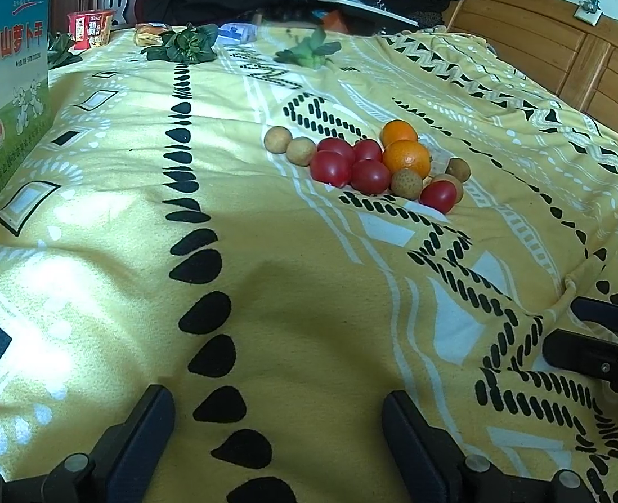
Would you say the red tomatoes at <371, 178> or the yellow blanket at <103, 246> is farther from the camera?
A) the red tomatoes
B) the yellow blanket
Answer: A
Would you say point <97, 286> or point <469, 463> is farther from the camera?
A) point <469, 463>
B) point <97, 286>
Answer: B
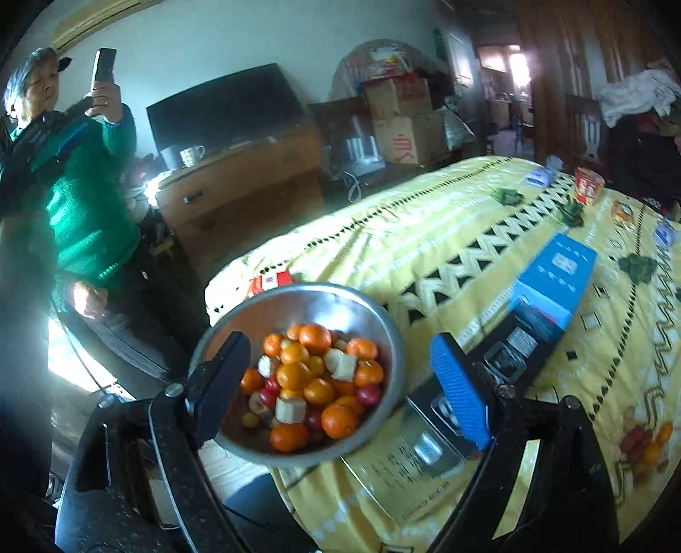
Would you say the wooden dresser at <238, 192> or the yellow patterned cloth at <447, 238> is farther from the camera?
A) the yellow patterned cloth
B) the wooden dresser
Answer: B
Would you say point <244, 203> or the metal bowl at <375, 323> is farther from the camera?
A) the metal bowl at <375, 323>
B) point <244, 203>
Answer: B
